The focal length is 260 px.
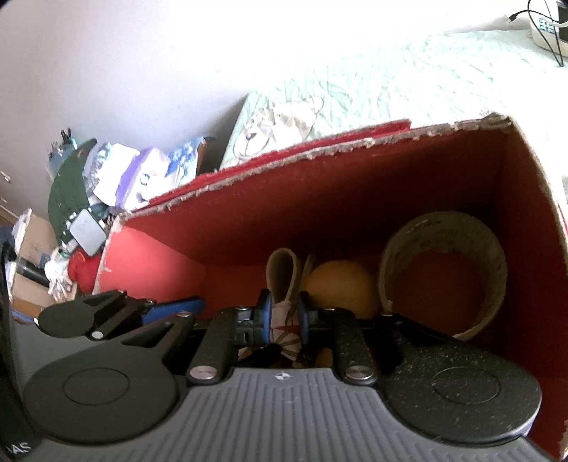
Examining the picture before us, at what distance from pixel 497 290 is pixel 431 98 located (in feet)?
0.857

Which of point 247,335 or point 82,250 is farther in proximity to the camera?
point 82,250

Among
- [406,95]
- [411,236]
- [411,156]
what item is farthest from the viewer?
[406,95]

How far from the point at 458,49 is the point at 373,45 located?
0.521 ft

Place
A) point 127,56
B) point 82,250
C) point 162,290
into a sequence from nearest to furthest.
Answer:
point 162,290 → point 127,56 → point 82,250

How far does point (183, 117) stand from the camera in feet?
1.908

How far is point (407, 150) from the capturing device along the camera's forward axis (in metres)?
0.110

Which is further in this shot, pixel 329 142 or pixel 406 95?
pixel 406 95

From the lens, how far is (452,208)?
0.470 feet

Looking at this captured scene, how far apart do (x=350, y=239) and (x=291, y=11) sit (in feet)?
1.341

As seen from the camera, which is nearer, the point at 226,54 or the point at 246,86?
the point at 226,54

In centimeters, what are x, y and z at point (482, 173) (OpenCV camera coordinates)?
(10.7, -3.0, 11.0)

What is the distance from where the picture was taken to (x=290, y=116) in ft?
1.245

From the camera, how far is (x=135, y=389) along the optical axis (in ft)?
0.150

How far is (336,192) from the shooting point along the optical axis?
148 millimetres

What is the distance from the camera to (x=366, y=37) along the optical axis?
363 mm

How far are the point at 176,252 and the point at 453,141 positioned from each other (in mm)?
267

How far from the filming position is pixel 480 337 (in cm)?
12.4

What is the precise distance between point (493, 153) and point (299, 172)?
0.103m

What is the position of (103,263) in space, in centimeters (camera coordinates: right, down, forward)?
(-15.7, 3.0, 19.2)

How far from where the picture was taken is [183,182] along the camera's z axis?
1.546 ft

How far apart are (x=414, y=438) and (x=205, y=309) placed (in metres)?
0.280

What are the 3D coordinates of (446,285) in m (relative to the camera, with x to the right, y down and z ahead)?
(0.126, 0.043, 0.173)
